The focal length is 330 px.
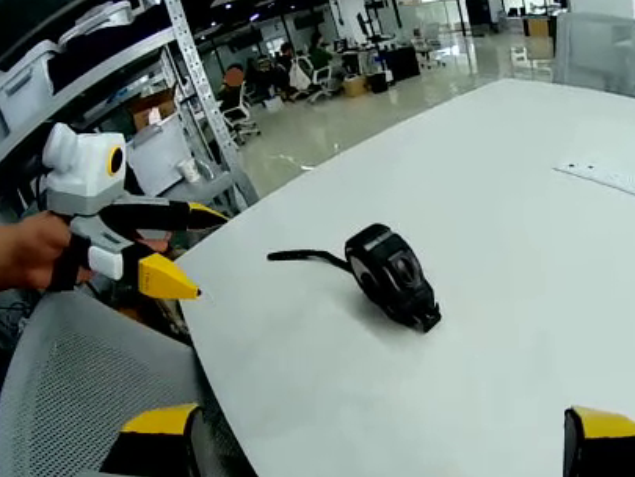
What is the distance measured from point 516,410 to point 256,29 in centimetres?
679.2

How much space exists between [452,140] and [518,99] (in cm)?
34.0

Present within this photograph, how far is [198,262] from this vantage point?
0.58 meters

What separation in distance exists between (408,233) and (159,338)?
13.91 inches

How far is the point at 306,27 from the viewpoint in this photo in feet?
18.17

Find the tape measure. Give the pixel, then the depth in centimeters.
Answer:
(391, 275), 28.9 centimeters

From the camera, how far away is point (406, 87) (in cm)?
436.1

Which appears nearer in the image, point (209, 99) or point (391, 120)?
point (209, 99)

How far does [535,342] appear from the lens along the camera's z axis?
0.775 ft

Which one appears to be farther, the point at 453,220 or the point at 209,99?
the point at 209,99

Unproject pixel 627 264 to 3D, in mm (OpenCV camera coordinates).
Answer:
(333, 24, 243)

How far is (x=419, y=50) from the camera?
16.187 feet

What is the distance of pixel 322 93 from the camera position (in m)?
5.36

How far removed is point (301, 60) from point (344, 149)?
3294mm

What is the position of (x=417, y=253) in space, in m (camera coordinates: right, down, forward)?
(0.121, 0.018, 0.390)

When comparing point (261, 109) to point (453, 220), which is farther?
point (261, 109)

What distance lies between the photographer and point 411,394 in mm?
250

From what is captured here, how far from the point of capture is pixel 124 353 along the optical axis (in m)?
0.29
